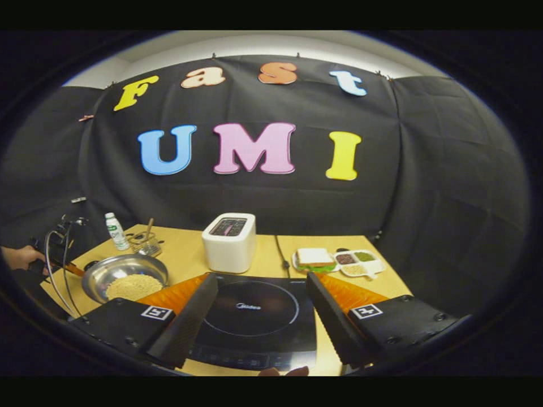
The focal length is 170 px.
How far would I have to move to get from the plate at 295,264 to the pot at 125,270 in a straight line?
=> I'd say 55.8 cm.
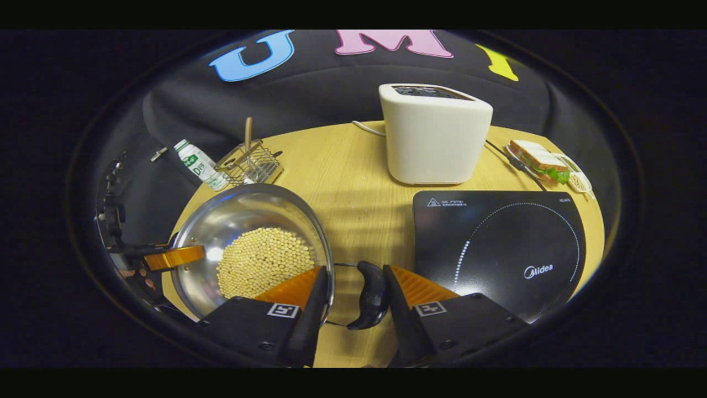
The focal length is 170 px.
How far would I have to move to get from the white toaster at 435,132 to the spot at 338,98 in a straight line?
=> I'd say 44.4 cm.
